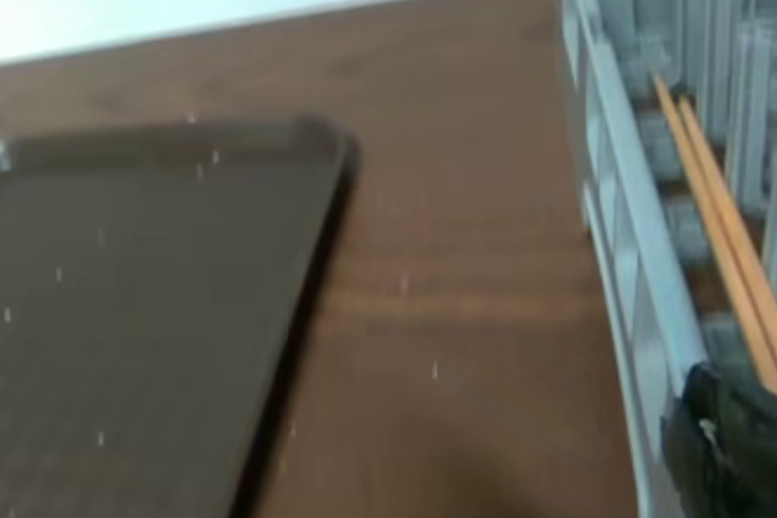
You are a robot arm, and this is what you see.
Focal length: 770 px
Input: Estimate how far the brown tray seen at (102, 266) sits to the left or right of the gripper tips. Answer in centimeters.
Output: left by 10.2 cm
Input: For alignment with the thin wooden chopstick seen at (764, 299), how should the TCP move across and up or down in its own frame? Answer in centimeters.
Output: right by 17.1 cm, down by 8.7 cm
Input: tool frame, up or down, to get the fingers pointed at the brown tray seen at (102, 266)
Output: down
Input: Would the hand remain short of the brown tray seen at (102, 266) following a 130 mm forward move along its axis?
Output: yes
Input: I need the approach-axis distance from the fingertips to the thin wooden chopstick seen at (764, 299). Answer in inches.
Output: 6.1 in
